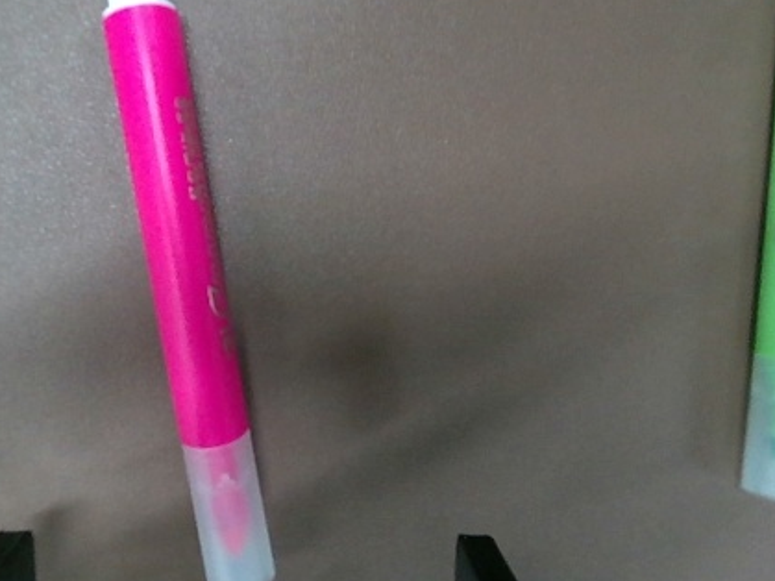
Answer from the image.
Need to align with the pink marker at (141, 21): what's my horizontal and vertical correction? Roughly is fine.
=> 1 inch left and 4 inches up, roughly.
Let me know the depth of the pink marker. Roughly is fine.
=> Roughly 5 inches.
